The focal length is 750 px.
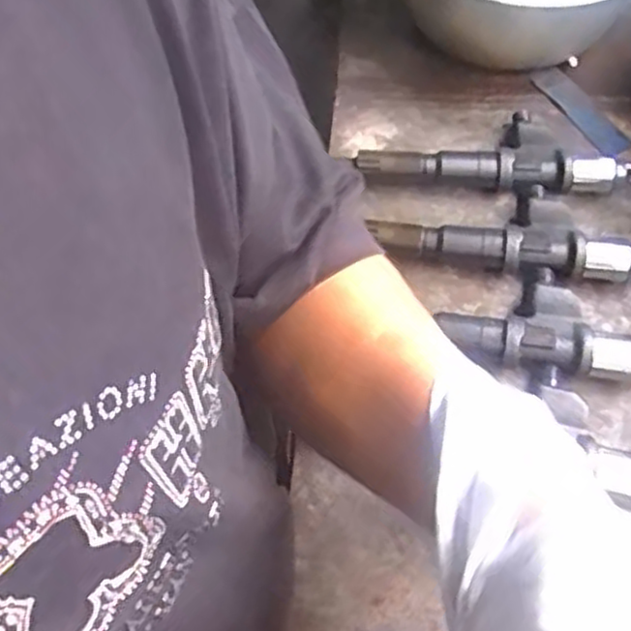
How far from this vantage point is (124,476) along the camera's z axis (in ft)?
0.69

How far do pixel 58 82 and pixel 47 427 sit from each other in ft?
0.27

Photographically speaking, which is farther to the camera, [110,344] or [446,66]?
[446,66]

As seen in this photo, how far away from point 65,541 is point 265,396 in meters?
0.15

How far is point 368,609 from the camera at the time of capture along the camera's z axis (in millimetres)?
387

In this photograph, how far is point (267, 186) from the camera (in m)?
0.30

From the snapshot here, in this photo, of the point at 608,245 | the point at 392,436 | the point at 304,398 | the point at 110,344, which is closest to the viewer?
the point at 110,344

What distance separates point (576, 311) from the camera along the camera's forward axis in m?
0.43

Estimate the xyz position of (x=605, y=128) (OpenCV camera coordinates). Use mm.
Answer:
(212, -137, 523)

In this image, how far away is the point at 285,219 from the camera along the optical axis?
308 mm

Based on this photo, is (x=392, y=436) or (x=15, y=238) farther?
(x=392, y=436)

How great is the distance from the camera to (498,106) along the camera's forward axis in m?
0.54

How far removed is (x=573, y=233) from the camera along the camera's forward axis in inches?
17.97

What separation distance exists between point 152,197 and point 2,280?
0.05m

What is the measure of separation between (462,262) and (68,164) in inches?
12.76

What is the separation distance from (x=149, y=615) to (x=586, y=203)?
376 millimetres

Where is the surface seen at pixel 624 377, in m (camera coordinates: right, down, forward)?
(0.178, 0.036, 0.423)

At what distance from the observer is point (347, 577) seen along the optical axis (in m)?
0.39

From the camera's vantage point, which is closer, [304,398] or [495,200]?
[304,398]

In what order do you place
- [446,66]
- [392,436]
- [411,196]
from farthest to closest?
[446,66], [411,196], [392,436]

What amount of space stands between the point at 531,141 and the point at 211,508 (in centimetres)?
35.4

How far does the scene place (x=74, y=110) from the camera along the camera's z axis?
0.19 m

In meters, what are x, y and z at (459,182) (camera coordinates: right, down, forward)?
(0.097, -0.090, 0.497)
